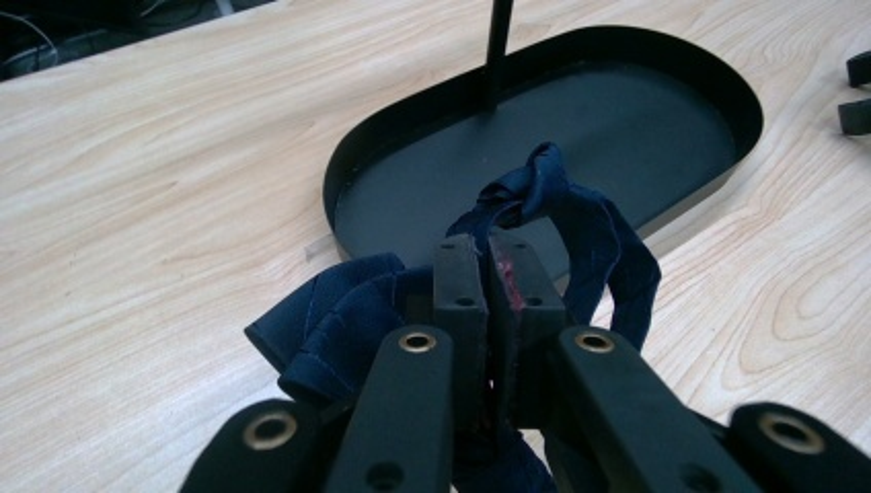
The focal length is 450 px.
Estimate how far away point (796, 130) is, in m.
0.32
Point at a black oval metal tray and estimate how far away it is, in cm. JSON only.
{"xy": [615, 91], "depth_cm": 33.5}
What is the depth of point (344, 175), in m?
0.27
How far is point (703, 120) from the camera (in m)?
0.32
